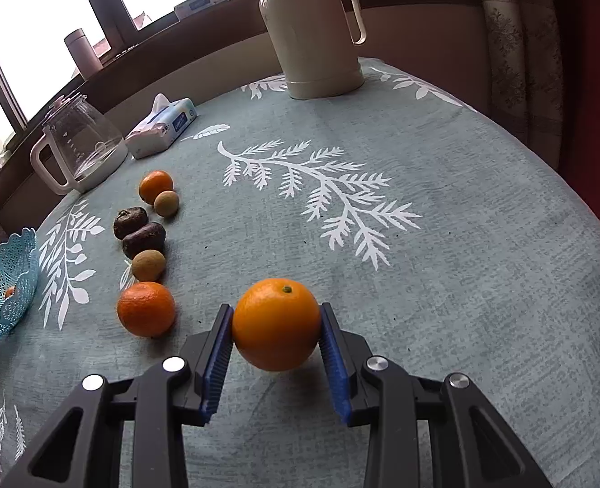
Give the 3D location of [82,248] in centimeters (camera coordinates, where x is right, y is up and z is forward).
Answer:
(-28.4, -0.7, 28.3)

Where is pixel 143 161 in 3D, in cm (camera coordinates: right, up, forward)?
(-26.6, 14.2, 40.7)

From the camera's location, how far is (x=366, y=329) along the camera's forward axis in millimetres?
134

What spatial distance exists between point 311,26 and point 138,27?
2.071ft

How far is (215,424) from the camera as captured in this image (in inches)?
4.44

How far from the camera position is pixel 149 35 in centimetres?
54.5

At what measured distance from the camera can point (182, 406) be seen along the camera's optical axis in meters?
0.061

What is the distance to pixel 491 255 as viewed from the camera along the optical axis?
134mm

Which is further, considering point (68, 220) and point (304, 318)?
point (68, 220)

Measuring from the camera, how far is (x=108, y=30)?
0.487 metres

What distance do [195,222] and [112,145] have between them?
1.311ft

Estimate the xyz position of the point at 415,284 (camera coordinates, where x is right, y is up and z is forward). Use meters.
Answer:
(0.063, -0.022, 0.142)

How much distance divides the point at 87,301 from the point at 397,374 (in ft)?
0.906

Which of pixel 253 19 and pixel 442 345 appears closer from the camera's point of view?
pixel 442 345

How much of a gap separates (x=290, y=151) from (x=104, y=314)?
9.38 inches

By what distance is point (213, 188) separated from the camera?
27.0 centimetres

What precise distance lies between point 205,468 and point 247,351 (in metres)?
0.070

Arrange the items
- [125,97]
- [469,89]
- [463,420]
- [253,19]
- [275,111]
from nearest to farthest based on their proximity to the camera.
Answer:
[463,420] → [275,111] → [253,19] → [125,97] → [469,89]

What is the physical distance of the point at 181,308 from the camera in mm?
177

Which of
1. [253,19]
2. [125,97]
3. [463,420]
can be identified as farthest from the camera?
[125,97]

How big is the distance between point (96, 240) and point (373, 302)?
33.1 centimetres

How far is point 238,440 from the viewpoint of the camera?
0.105 meters
